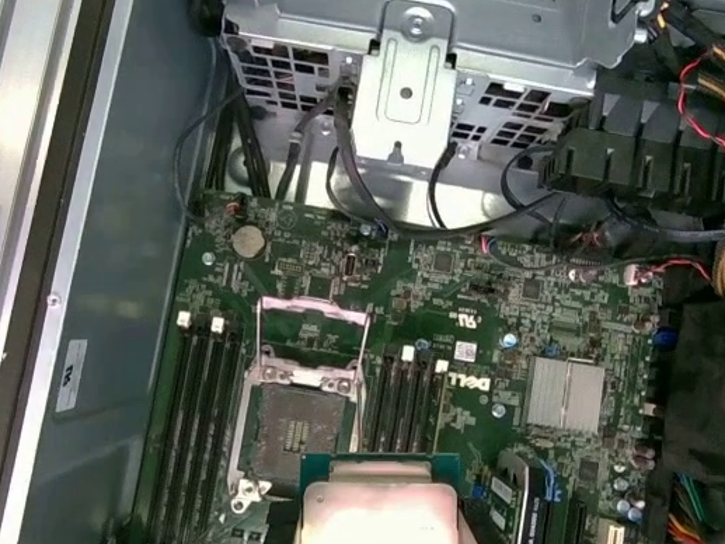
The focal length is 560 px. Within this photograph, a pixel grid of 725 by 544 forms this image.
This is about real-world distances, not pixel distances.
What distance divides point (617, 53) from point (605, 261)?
0.15 m

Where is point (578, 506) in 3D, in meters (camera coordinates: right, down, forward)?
(0.130, 0.142, 0.330)

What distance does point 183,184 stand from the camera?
1.087 feet

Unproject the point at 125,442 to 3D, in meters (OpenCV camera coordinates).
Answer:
(-0.134, 0.097, 0.306)

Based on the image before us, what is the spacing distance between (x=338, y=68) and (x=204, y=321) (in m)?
0.16

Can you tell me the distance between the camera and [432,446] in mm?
337

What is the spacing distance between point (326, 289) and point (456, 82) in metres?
0.14

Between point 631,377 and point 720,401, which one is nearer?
point 720,401

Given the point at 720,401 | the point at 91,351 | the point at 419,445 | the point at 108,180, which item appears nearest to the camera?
the point at 108,180

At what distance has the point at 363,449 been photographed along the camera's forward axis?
33.5 cm

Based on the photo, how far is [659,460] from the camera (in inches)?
13.03

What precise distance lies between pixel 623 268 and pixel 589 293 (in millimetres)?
28

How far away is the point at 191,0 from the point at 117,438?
9.23 inches

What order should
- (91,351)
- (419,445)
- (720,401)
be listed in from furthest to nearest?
1. (419,445)
2. (720,401)
3. (91,351)

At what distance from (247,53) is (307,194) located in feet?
0.32

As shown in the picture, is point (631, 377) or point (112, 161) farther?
point (631, 377)

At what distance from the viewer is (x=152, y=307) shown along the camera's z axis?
1.025ft

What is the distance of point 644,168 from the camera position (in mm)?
291

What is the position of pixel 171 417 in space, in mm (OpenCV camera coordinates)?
(-116, 89, 332)

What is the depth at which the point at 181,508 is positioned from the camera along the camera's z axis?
326 mm

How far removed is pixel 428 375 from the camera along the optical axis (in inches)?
13.28

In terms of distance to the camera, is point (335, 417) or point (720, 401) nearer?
point (720, 401)

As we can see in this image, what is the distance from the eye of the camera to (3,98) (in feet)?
1.24
